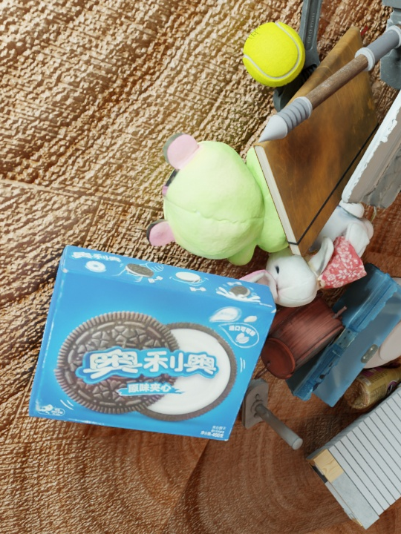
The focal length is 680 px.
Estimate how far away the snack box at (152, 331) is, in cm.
77.8
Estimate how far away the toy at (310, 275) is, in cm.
87.9
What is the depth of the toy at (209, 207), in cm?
78.1
